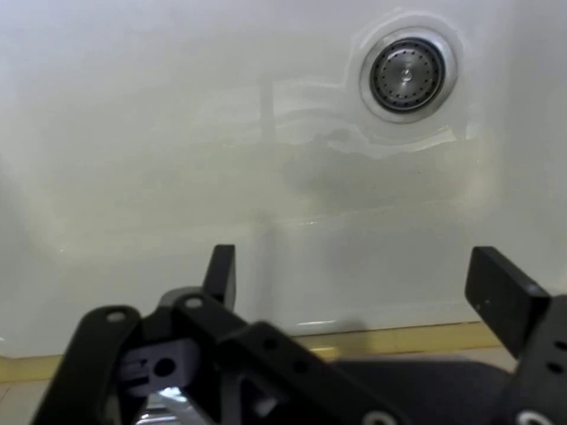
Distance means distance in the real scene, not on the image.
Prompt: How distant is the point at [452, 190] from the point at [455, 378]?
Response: 546 millimeters

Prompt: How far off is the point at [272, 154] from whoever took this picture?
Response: 566 millimeters

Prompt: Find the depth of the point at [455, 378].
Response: 92 millimeters

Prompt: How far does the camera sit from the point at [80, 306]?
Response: 556 millimeters

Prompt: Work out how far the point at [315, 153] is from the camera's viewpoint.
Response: 570 millimeters

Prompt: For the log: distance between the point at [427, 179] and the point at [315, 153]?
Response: 157 millimeters

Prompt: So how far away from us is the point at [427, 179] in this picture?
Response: 593 millimeters

